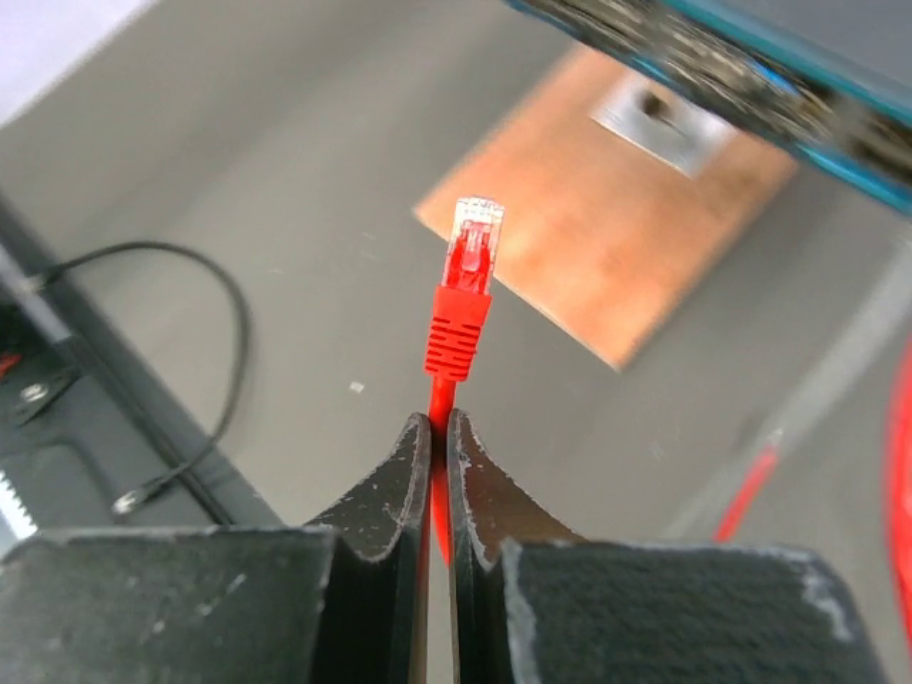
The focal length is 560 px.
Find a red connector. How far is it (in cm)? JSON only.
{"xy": [460, 298], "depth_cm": 13.2}
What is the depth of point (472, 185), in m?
0.508
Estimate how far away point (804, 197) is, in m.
0.469
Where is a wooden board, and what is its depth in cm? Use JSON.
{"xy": [609, 235], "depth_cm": 47.2}
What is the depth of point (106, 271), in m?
0.551
